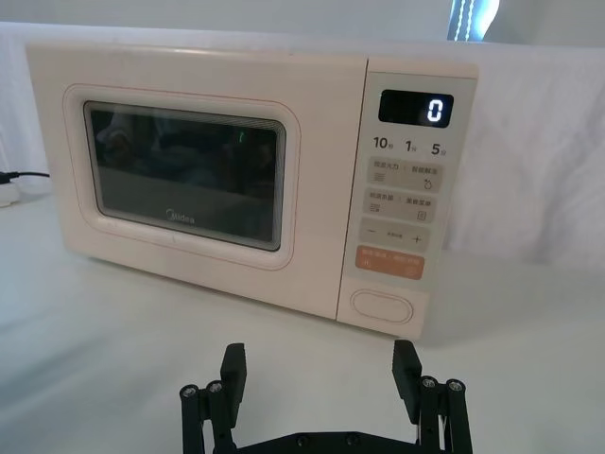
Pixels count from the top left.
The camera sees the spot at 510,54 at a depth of 21.2 in.
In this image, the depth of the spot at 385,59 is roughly 11.0 in.
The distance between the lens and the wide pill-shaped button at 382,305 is 13.7 in.
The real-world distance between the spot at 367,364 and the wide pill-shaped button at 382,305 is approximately 2.1 in.
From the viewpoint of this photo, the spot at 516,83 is 21.6 in away.
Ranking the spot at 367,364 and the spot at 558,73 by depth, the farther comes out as the spot at 558,73.
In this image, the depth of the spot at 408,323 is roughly 13.6 in.
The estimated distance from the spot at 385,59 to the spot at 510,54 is 14.9 in.
